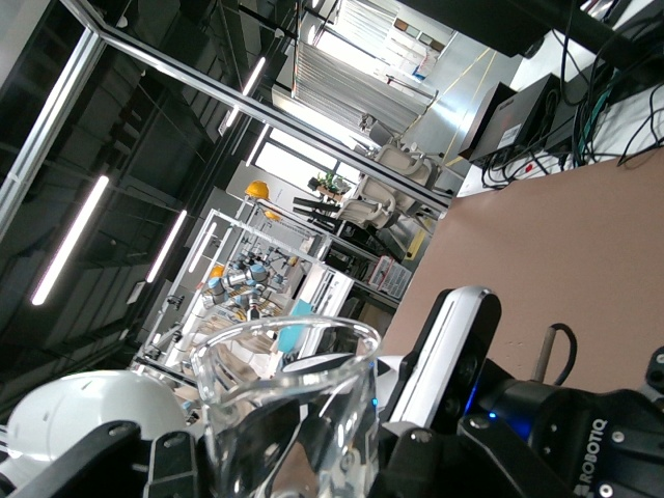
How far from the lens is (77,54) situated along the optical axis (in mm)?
1114

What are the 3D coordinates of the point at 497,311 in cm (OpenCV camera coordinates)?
(11.7, 4.4, 28.7)

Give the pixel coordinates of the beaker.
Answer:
(285,406)

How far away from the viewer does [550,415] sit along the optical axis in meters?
0.242

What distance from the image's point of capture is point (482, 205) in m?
1.019

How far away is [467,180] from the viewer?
1223mm

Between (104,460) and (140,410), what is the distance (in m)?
0.346

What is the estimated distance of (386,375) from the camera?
0.363 m

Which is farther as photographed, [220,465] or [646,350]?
[646,350]

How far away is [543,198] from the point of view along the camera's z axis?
2.532 feet

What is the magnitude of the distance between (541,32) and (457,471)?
872 mm

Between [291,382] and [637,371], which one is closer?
[291,382]

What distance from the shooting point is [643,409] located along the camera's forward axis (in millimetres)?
214

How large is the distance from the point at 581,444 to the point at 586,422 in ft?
0.042

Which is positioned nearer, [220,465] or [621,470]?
[220,465]

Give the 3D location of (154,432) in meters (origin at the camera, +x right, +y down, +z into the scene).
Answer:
(-0.173, 0.174, 0.382)

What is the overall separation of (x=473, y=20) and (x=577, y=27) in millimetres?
242

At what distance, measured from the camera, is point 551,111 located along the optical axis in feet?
2.802
